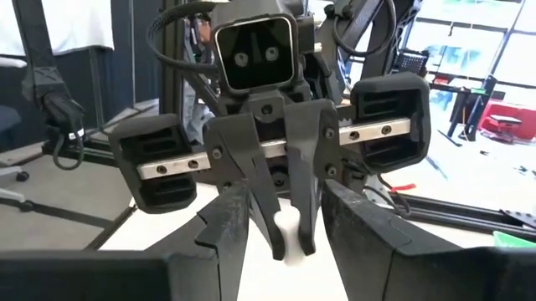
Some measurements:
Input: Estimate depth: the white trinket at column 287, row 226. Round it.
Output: About 4 inches.
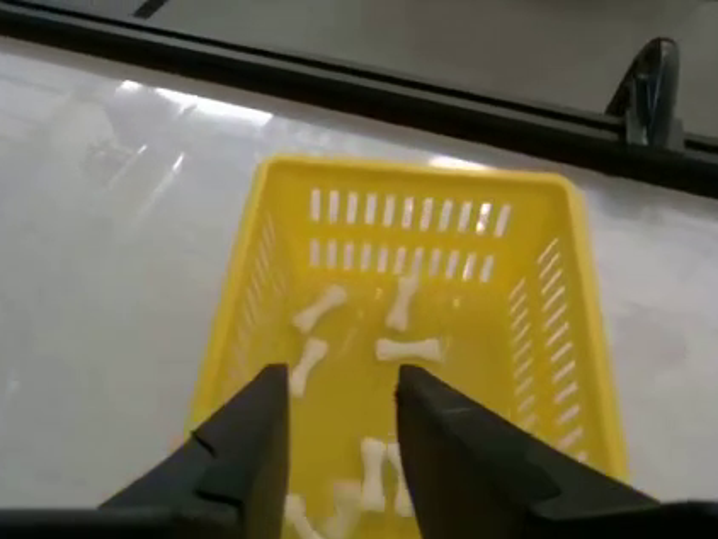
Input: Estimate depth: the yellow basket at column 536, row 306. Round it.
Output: About 8 inches.
